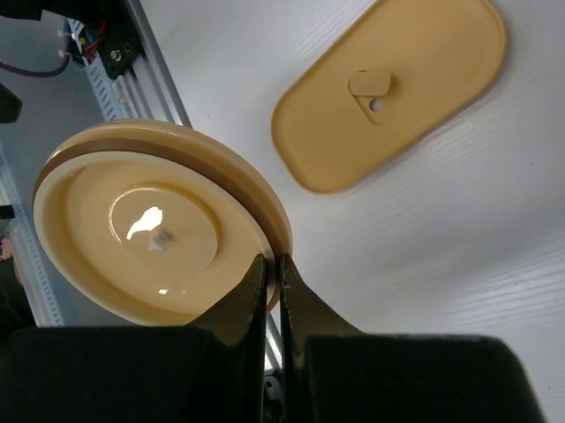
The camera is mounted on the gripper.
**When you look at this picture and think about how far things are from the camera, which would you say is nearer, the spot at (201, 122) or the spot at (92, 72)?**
The spot at (201, 122).

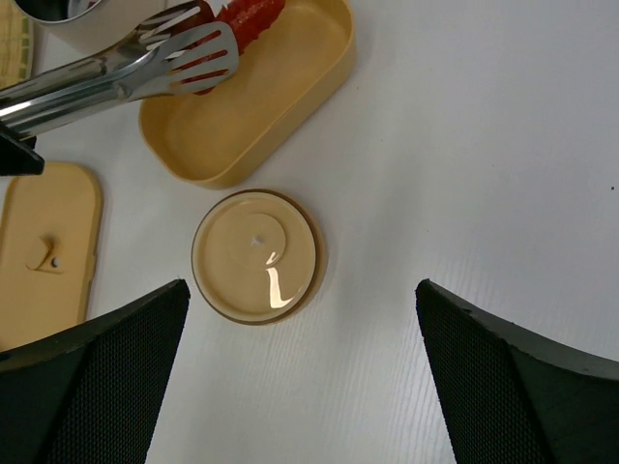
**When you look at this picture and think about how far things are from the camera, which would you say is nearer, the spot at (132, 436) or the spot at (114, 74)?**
The spot at (132, 436).

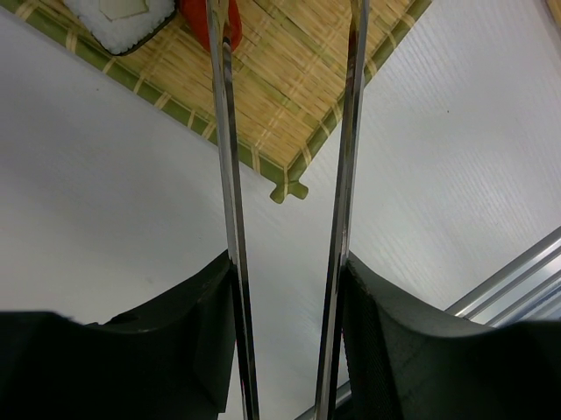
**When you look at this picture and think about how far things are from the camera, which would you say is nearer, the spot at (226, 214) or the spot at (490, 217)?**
The spot at (226, 214).

